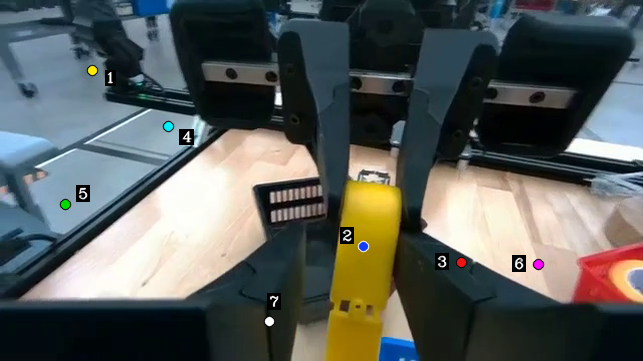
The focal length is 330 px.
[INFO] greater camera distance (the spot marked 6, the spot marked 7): spot marked 6
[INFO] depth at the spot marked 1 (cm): 308.3
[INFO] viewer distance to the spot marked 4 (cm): 225.8
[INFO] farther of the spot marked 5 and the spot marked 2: spot marked 5
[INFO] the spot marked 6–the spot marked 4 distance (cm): 235.1
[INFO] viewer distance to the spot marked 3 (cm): 7.4
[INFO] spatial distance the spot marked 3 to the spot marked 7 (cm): 4.5
